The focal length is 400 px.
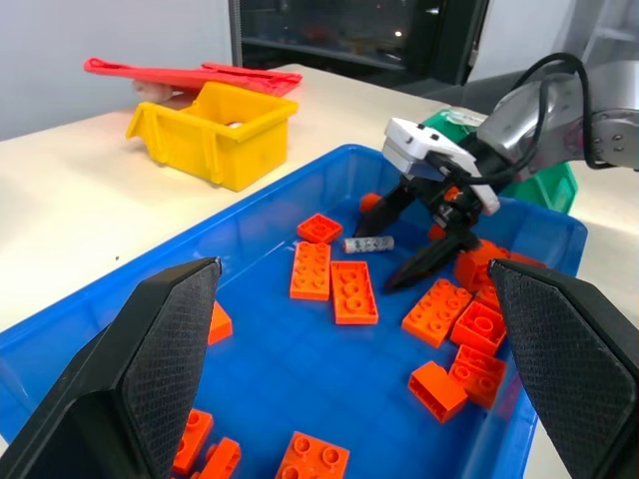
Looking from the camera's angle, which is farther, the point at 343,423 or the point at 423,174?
the point at 423,174

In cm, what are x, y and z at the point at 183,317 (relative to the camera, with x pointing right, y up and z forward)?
(-2.7, -1.5, 7.7)

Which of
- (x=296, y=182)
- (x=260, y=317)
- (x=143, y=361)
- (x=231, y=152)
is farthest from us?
(x=231, y=152)

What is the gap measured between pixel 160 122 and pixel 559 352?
0.462 meters

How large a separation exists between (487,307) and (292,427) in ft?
0.559

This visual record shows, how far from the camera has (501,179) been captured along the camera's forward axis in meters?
0.278

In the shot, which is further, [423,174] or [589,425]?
[423,174]

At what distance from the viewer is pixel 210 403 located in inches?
9.24

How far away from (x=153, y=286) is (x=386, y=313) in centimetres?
24.5

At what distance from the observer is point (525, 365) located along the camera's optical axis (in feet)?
0.277

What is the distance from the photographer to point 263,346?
270 millimetres

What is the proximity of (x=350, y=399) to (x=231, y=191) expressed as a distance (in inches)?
11.24

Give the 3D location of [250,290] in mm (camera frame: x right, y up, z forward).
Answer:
(-55, -38, 310)

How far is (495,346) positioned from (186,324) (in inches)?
9.33

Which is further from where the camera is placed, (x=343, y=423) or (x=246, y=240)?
(x=246, y=240)

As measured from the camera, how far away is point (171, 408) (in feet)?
0.228

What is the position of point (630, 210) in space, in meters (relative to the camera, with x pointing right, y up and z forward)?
(0.387, 0.041, 0.482)

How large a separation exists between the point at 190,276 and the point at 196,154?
391 millimetres

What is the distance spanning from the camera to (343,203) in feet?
1.396

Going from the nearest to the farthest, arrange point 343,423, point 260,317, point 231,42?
point 343,423, point 260,317, point 231,42

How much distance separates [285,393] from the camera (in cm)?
24.4

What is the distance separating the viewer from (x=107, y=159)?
0.490 meters

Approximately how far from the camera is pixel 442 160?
0.273 meters
